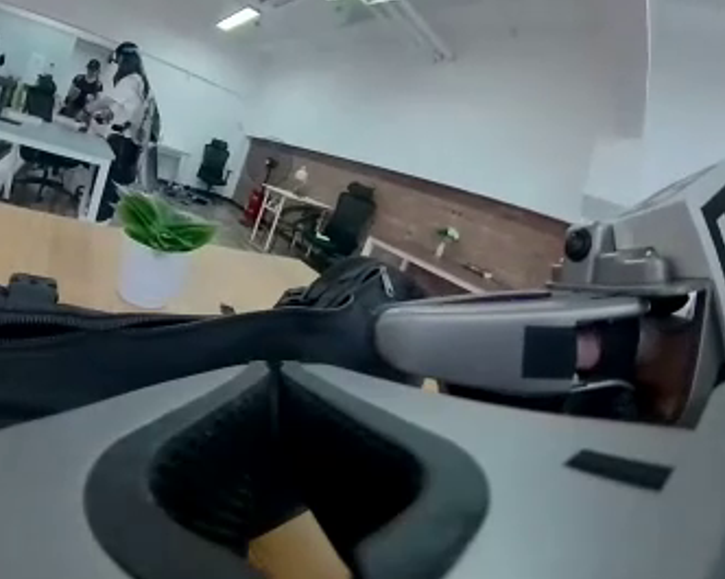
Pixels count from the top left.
Which sits in front relative to the camera, the bag near (7, 374) or the spot at (536, 247)?
the bag near (7, 374)

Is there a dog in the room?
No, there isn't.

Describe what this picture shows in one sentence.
A tilted view from a gripper's camera shows a black zippered item and a small potted plant on a wooden table, with people, desks and office chairs in the room behind.

Camera distance of the spot at (308, 202)? Roughly is fine.
about 3.9 m

Which has the larger depth value, the spot at (217, 287) or the spot at (171, 73)?
the spot at (171, 73)

Can you tell me which is farther away, the spot at (512, 9) or the spot at (197, 75)?
the spot at (197, 75)

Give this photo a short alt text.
Gripper camera view of an office workspace

